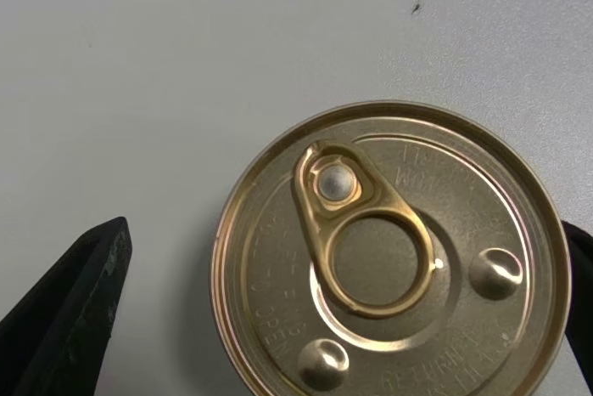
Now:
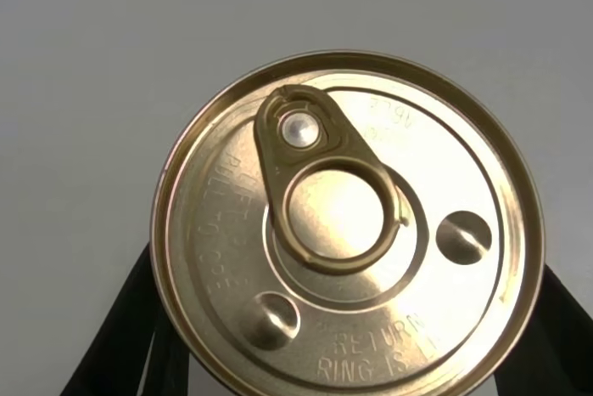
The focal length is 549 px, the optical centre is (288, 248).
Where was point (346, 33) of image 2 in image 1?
out of view
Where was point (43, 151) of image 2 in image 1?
out of view
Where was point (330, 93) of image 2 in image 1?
moved
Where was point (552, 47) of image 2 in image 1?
out of view
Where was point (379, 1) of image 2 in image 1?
out of view
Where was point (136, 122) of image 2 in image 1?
out of view
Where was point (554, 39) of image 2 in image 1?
out of view
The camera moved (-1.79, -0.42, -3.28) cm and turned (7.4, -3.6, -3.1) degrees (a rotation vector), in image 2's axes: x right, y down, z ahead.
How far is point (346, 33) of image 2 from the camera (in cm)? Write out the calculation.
Match in image 1: out of view, so can't triangulate
Depth by eye ~ 19.6 cm
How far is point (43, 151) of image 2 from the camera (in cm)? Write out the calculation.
Match in image 1: out of view, so can't triangulate
Depth by eye ~ 20.3 cm
